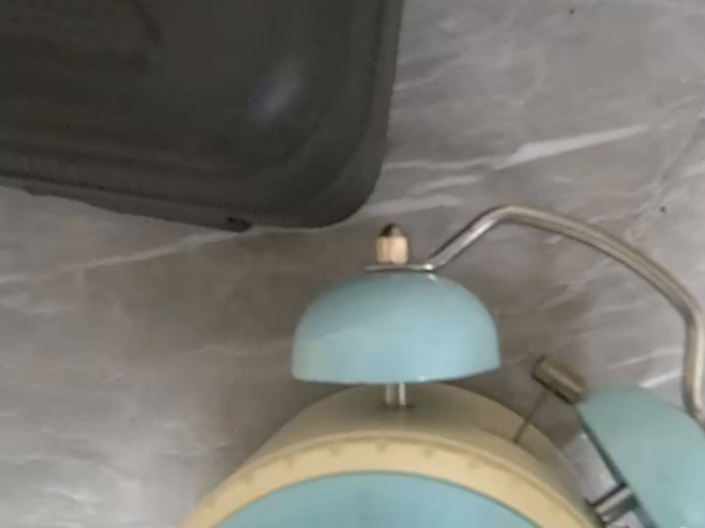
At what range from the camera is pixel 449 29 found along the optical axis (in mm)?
140

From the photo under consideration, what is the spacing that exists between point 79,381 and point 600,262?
0.380ft

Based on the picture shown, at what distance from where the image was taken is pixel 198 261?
0.14 m

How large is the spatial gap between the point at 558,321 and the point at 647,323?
0.02 meters

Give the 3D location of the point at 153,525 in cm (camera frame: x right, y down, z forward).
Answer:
(-4.4, 5.5, 14.3)

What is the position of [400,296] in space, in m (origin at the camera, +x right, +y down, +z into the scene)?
(0.008, 0.005, 0.103)

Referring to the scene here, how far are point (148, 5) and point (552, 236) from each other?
88 mm

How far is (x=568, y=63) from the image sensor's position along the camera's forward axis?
0.14 m

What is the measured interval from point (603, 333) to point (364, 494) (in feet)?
0.23

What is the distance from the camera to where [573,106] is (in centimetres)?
13.6

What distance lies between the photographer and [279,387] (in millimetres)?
141

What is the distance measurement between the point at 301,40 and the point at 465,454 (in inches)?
2.11

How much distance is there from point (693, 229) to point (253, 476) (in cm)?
10.1

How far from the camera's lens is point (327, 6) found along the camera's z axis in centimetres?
8.2

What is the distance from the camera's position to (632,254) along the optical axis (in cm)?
13.2

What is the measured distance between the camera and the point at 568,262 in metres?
0.13

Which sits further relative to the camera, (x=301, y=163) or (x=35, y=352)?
(x=35, y=352)

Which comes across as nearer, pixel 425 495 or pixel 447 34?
pixel 425 495

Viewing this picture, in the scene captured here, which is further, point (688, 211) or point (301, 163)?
point (688, 211)

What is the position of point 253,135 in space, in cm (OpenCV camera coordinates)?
(-1.1, -1.4, 8.2)

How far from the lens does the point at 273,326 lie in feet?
0.47
